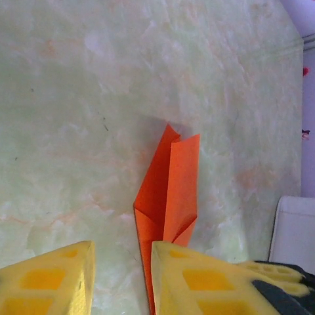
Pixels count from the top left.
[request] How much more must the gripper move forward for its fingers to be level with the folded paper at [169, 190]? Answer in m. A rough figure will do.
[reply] 0.14 metres
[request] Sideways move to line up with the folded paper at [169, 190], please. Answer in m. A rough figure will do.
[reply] Right 0.04 metres
